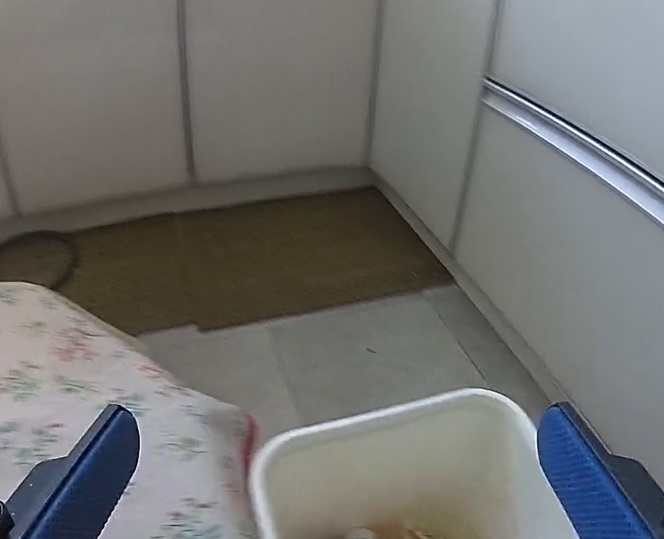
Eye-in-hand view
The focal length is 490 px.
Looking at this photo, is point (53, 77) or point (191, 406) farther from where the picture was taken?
Point (53, 77).
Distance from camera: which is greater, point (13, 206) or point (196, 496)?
Point (13, 206).
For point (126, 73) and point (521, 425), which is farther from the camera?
Point (126, 73).
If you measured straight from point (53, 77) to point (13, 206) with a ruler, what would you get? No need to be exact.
30cm.
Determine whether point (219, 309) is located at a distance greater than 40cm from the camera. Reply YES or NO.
YES.
